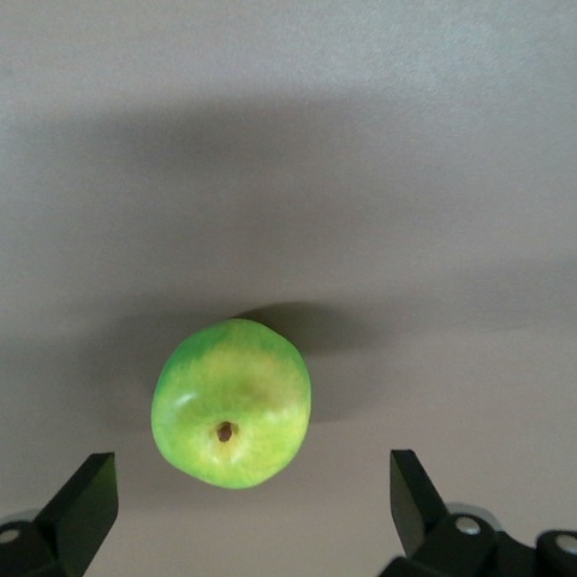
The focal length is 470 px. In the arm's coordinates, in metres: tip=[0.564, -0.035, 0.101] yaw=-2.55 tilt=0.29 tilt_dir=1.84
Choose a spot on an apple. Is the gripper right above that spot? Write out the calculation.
Apple: at (231, 397)
Spot straight below the gripper: (270, 372)
Gap right in the picture ≈ -0.017 m
Gap up in the picture ≈ -0.007 m
Picture right, in the arm's axes = (cos(yaw), sin(yaw)) = (cos(-2.55), sin(-2.55)) = (-0.830, -0.558)
Picture up, in the arm's axes = (-sin(yaw), cos(yaw)) = (0.558, -0.830)
Move = gap right × picture right + gap up × picture up = -0.017 × (-0.830, -0.558) + (-0.007) × (0.558, -0.830) = (0.010, 0.015) m
New position = tip + move = (0.564, -0.035) + (0.010, 0.015) = (0.574, -0.020) m
Length of the move = √(0.010² + 0.015²) = 0.018 m
Lined up (within 0.02 m)? 0.018 < 0.02, so yes
